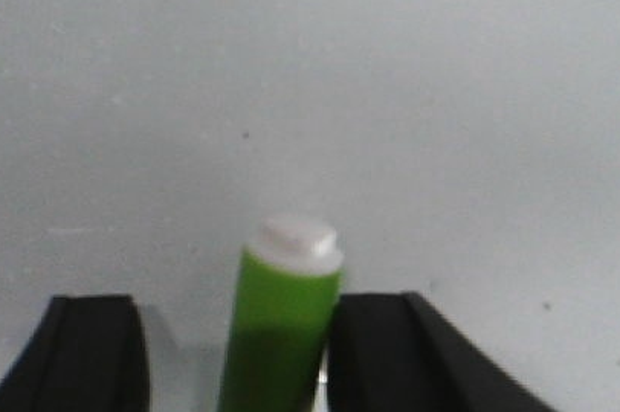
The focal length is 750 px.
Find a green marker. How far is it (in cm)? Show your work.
Position in the image: (293, 260)
Edge pixels: (227, 359), (317, 376)
Span in pixels = √((317 - 227)² + (376 - 359)²) = 92 px
Real span ≈ 1.3 cm
Depth = focal length · real span / span in pixels = 750 · 1.3 / 92 = 10.6 cm
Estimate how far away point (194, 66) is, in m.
0.114
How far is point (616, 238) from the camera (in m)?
0.122
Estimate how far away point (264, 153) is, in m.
0.117
